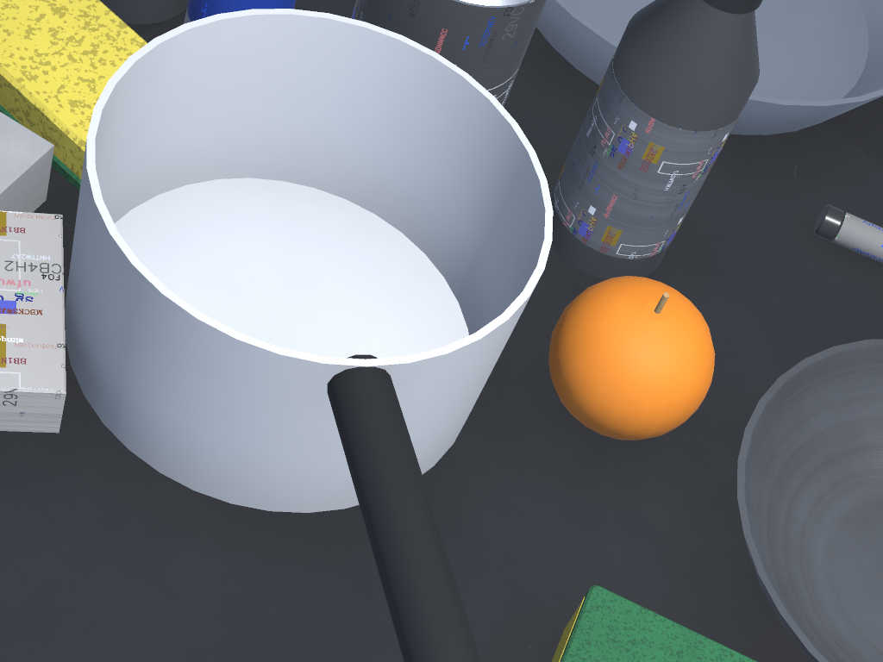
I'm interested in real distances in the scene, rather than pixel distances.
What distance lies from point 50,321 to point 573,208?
23.0 centimetres

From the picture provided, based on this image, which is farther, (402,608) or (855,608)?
(855,608)

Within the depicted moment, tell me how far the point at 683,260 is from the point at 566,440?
0.401ft

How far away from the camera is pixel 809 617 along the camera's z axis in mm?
725

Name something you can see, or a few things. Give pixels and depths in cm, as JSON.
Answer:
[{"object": "pot", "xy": [312, 250], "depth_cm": 78.1}]

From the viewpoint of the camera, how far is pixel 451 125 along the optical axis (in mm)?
750

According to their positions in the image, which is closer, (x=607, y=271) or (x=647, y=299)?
(x=647, y=299)

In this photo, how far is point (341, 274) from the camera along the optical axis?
77.7cm

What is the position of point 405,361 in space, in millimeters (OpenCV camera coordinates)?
(-12, 10, 640)

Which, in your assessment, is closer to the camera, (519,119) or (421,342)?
(421,342)

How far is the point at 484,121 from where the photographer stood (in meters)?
0.736

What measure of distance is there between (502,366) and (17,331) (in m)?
0.197

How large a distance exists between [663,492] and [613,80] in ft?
0.540

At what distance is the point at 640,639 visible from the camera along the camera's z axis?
671mm

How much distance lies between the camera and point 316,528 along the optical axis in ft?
2.310

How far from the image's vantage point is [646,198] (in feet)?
2.559

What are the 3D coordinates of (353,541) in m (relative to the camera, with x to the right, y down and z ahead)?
(-0.032, 0.078, 0.705)

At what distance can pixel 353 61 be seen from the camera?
750 mm
